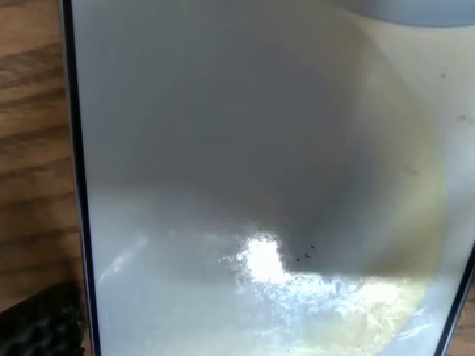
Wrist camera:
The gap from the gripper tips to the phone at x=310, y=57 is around six centimetres.
